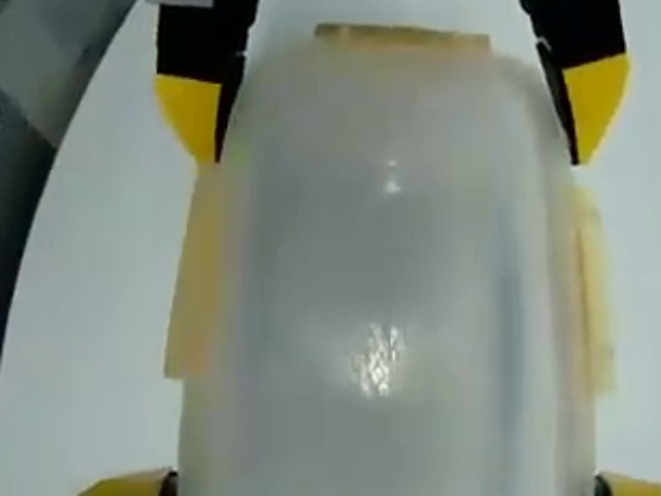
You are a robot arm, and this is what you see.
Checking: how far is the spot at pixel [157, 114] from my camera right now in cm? approx. 23.1 centimetres
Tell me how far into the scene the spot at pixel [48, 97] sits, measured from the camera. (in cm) approx. 26.0 centimetres
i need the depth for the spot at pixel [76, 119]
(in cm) approx. 23.8 centimetres
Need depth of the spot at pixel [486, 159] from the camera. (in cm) approx. 12.9 centimetres
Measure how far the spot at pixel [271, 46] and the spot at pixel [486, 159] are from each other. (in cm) approx. 16.7 centimetres
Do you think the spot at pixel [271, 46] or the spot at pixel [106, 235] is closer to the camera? the spot at pixel [106, 235]
